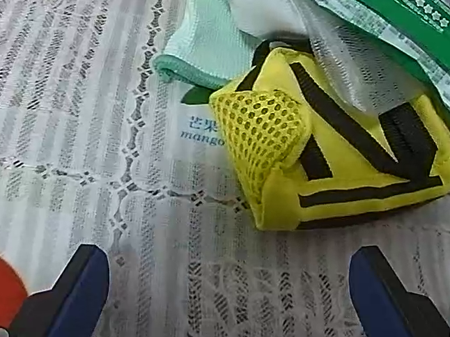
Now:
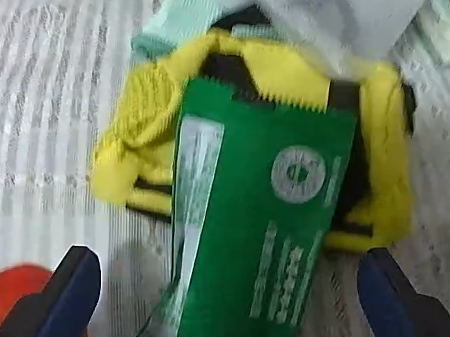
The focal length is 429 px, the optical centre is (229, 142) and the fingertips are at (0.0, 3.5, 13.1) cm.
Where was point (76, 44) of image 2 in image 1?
[71, 29]
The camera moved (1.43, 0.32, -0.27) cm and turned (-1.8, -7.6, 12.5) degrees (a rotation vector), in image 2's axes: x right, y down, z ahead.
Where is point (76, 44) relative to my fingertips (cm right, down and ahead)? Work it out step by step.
Match in image 1: (71, 29)
Lens distortion: too large to triangulate
Depth by eye: about 18.0 cm
Right of the camera: about -6.8 cm
Down from the camera: about -4.4 cm
Offset = (right, down, depth) - fingertips = (-6.8, -4.4, 18.0) - (0.0, 3.5, 13.1) = (-6.8, -7.9, 4.9) cm
Would the fingertips close on that exact spot? no
